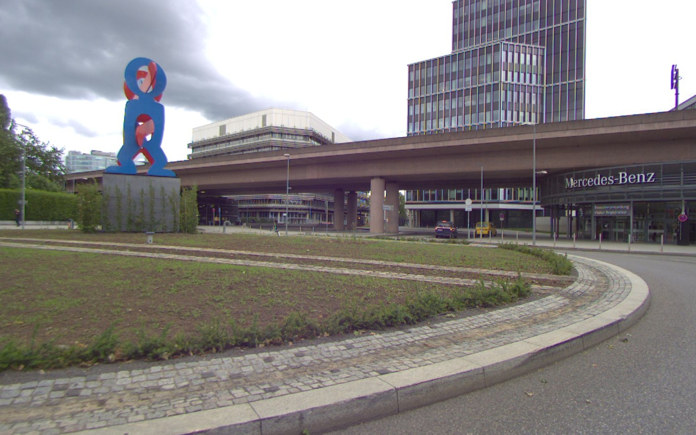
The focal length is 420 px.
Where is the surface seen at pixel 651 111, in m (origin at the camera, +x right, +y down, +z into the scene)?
(28.09, -9.48, 40.92)

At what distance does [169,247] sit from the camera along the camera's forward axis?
11.3 meters

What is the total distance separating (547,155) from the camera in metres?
48.9

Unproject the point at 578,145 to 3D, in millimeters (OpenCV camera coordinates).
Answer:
(24943, -7556, 47340)

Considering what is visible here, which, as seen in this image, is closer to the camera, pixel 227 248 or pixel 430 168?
pixel 227 248

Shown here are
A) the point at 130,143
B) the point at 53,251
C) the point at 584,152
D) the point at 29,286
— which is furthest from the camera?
the point at 584,152

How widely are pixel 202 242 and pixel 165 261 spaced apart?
4305 mm

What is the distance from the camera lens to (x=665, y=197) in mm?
43048

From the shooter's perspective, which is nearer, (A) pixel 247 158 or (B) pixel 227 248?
(B) pixel 227 248

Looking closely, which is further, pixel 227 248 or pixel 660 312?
pixel 227 248

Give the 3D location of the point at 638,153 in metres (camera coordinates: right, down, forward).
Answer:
(29.34, -6.25, 44.61)

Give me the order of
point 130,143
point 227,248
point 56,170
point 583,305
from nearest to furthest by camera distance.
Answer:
point 583,305, point 227,248, point 130,143, point 56,170

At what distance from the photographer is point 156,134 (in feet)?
59.8

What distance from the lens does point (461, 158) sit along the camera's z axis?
176ft

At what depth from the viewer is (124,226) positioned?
648 inches

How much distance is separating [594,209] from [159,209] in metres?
44.2

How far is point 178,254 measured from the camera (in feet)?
32.1

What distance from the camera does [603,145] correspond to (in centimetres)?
4627

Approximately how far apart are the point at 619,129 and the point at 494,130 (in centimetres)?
1143

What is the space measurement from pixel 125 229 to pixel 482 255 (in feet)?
44.3

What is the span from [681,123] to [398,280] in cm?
4423

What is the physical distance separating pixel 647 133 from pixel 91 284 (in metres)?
50.7

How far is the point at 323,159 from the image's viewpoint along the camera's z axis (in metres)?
64.7
